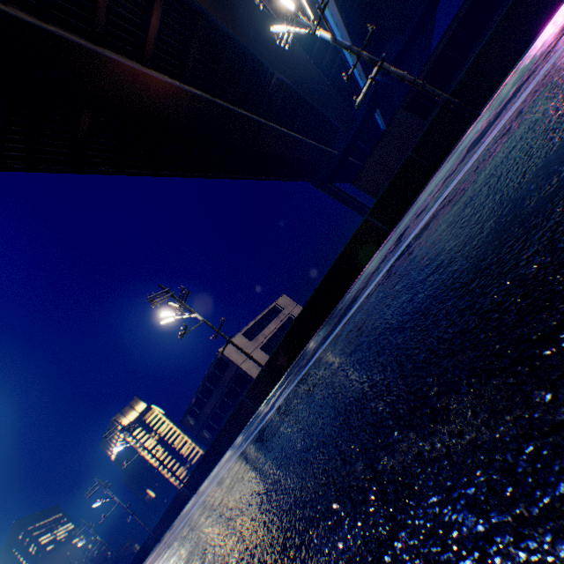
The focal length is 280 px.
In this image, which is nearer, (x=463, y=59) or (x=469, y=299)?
(x=469, y=299)

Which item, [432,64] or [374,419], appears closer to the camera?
[374,419]

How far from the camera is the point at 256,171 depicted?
29.8 m

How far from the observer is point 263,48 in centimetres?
1727

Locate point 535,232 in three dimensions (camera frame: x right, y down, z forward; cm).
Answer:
(111, -22, 124)

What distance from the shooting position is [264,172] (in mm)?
31656

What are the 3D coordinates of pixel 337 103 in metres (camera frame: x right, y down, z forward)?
(6.42, -20.49, 32.38)

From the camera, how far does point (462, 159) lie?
585 centimetres

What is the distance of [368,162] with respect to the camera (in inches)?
836

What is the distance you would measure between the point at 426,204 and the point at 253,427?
31.0ft

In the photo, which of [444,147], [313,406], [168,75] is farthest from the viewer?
[168,75]

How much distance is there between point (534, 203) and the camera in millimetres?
1436

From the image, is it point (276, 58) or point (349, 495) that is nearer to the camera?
point (349, 495)

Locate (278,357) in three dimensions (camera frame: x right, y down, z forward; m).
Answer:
(-0.18, 4.48, 16.75)

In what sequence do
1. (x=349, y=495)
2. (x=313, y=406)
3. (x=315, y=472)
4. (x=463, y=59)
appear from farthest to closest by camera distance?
(x=463, y=59)
(x=313, y=406)
(x=315, y=472)
(x=349, y=495)

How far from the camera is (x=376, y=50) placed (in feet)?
130

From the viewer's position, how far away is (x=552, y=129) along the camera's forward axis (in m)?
1.92

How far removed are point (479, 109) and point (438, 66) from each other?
12.4m

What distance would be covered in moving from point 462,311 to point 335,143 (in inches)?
1914

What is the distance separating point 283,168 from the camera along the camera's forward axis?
34.8 metres

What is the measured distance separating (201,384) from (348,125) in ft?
135

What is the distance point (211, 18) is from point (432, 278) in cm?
1831

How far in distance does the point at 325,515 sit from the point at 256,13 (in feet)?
69.0
